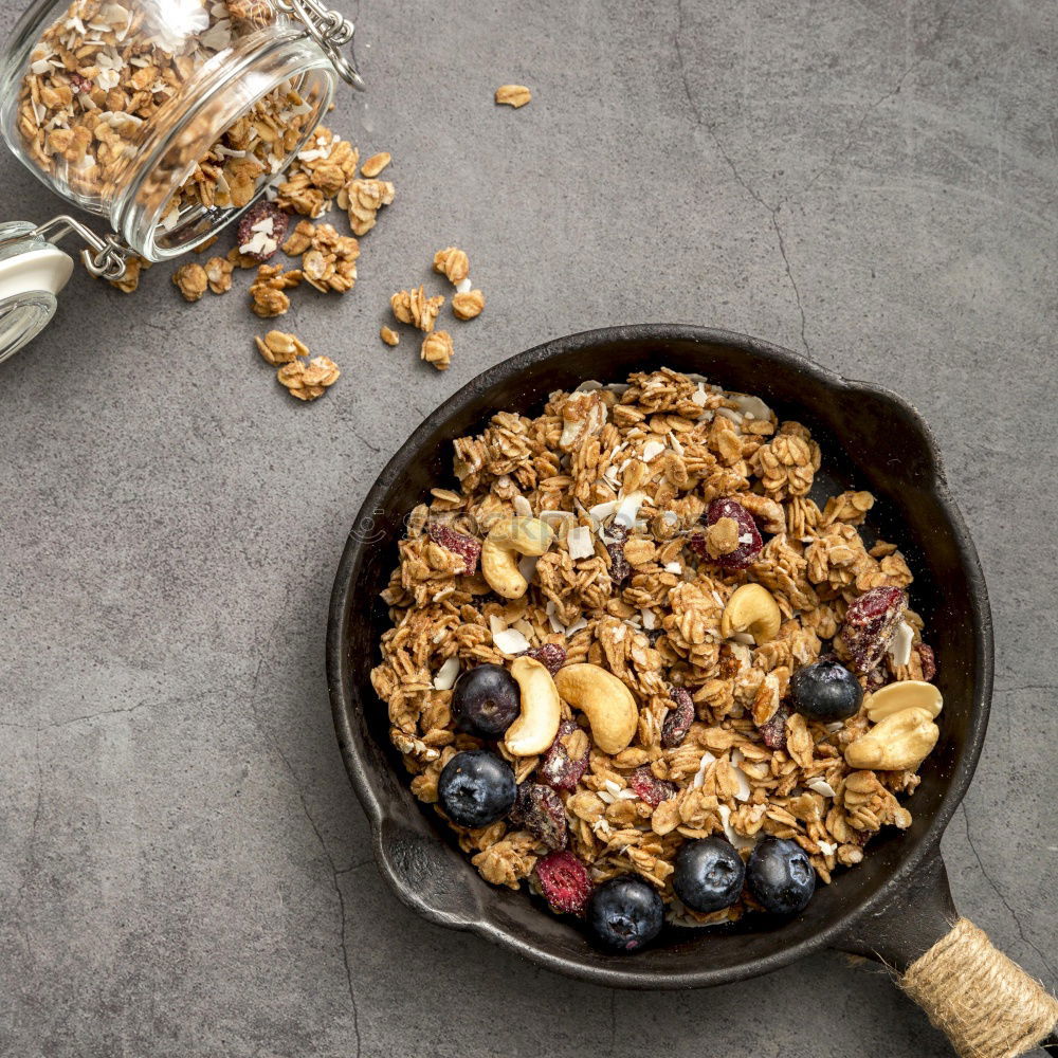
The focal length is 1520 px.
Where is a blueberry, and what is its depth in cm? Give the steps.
Pixel: (625, 914)
Edges: (602, 947), (646, 882)
Size in pixels = √((646 − 602)² + (947 − 882)²) = 78 px
Physical size ≈ 1.9 cm
Depth = focal length × physical size ÷ size in pixels = 1520 × 1.9 ÷ 78 = 37.0 cm
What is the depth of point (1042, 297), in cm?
42.0
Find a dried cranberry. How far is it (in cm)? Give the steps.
Pixel: (872, 626)
Edges: (853, 668), (890, 587)
Size in pixels = √((890 − 853)² + (668 − 587)²) = 89 px
Physical size ≈ 2.2 cm
Depth = focal length × physical size ÷ size in pixels = 1520 × 2.2 ÷ 89 = 37.6 cm
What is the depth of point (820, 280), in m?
0.418
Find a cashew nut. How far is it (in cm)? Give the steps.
Pixel: (533, 710)
Edges: (531, 755), (535, 660)
Size in pixels = √((535 − 531)² + (755 − 660)²) = 95 px
Physical size ≈ 2.3 cm
Depth = focal length × physical size ÷ size in pixels = 1520 × 2.3 ÷ 95 = 36.8 cm
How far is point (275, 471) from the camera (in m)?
0.413
